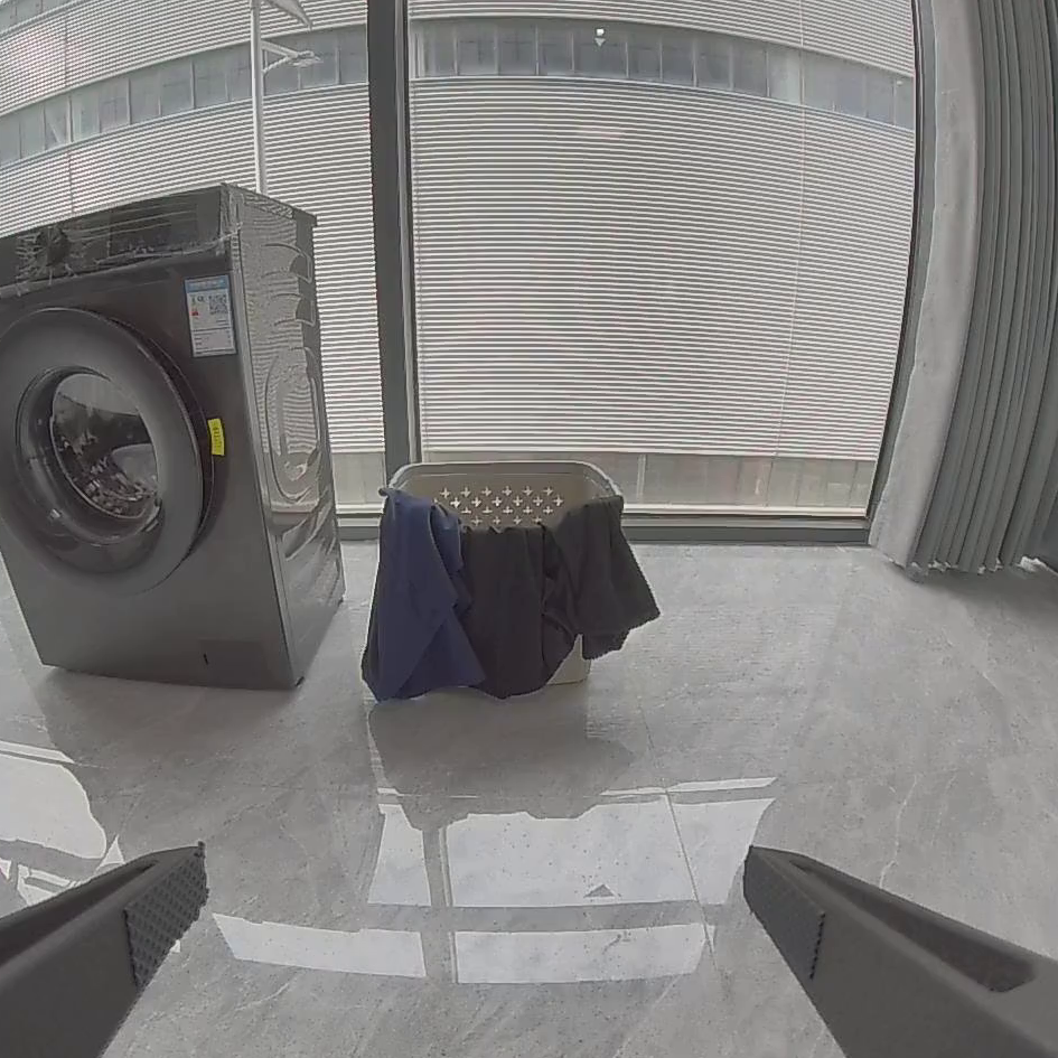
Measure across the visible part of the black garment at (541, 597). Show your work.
Physical size ≈ 29.1 cm
Edges: (462, 620), (639, 569)
Size in pixels = √((639 - 462)² + (620 - 569)²) = 184 px
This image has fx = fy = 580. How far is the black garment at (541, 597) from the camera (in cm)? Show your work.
Distance = focal length · physical size / size in pixels = 580 · 29.1 / 184 = 91.7 cm
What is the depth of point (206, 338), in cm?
75.6
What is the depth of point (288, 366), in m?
0.94
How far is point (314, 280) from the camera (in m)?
1.05
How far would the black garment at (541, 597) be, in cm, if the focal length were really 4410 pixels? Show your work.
Distance = focal length · physical size / size in pixels = 4410 · 29.1 / 184 = 697.5 cm
